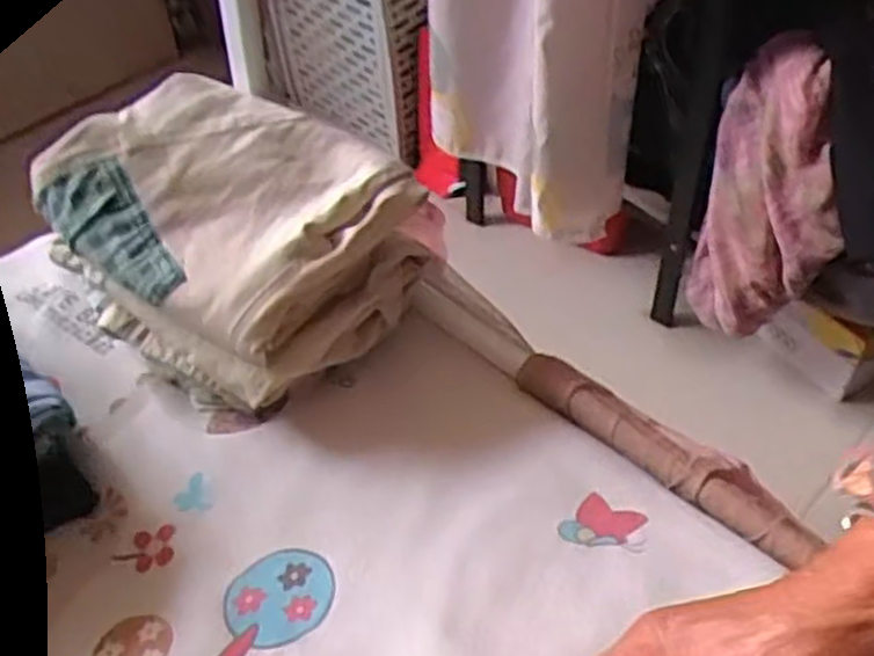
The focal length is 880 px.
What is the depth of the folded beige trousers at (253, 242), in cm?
54.7
